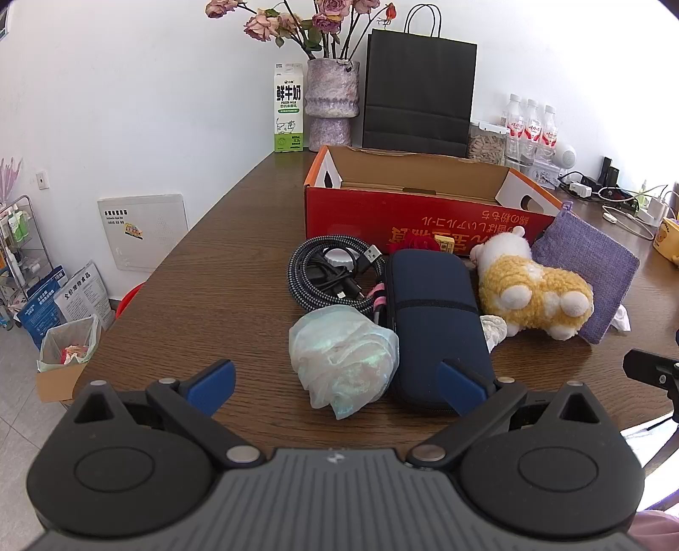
**If I drew a straight line from the red carton located at column 425, row 216 to the spot at pixel column 152, row 264, how long would it be? No need to be exact.**
~1143 millimeters

**Need depth of the spot at pixel column 405, row 200 from the camera. No need to be exact.**
~295 millimeters

**Answer this for the image: the red carton located at column 425, row 216 closer to the camera than the spot at pixel column 168, row 369? Return a boolean.**
false

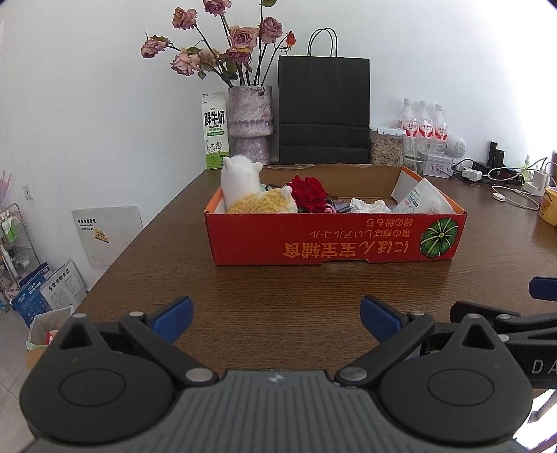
**If I drew a straight line from the plush alpaca located at column 244, row 194 to the wooden table located at column 279, row 290, how long would it be? No need to be exact.**
~128 millimeters

**Need depth of the white packet located at column 420, row 200 from the camera. No need to be exact.**
~317 millimeters

**Answer this for the image: the spot at pixel column 418, row 143 closer to the camera than the wooden table located at column 279, row 290? Return a boolean.**
false

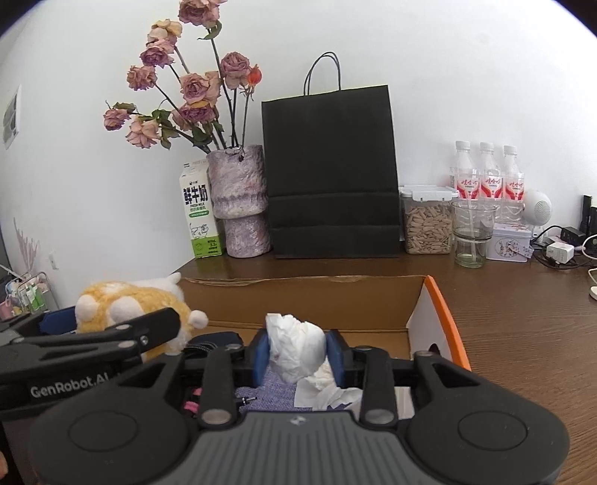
**If I drew a straight line from the jar located at column 427, row 220 to the crumpled white tissue located at column 297, row 347, how long would it be? No need to be exact.**
~445 millimeters

**Need depth of the box located at column 435, row 299 from the camera. No need to be exact.**
~227 millimeters

**Answer this for the image: the black paper bag located at column 330, row 175 closer to the camera than the milk carton located at column 200, row 213? Return a boolean.**
true

